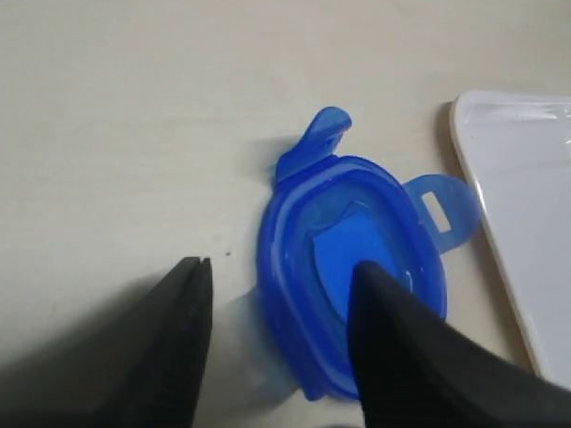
Please determine whether the point at (7, 355) is closer to the camera than the point at (512, 27). Answer: Yes.
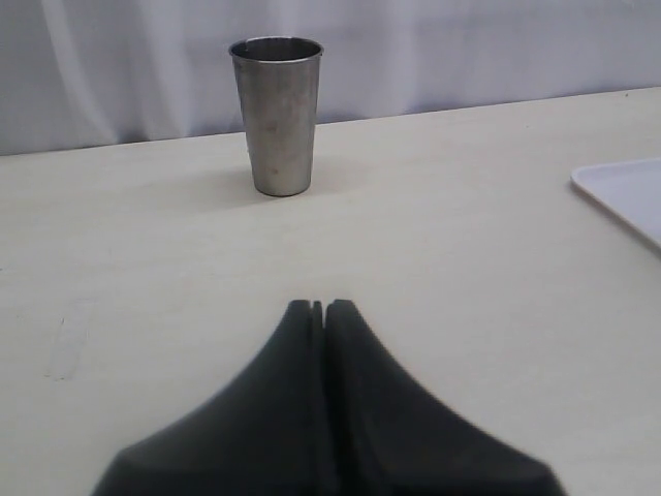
Please determine whether the point at (70, 323) is closer to the camera than the tumbler at pixel (276, 117). Answer: Yes.
